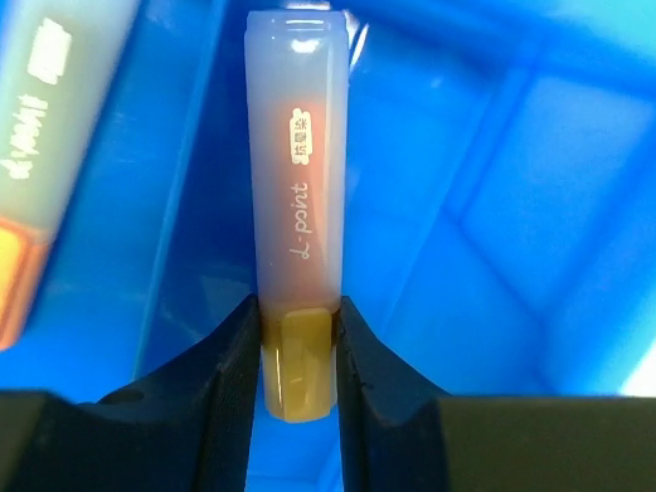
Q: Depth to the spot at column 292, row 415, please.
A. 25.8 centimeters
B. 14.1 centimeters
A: B.
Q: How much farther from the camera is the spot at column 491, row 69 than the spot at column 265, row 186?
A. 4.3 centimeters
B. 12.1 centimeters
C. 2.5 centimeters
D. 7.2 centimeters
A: C.
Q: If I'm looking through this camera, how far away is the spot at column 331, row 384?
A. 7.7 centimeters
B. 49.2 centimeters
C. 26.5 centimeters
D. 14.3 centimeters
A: D.
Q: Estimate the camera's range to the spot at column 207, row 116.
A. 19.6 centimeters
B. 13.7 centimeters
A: B.
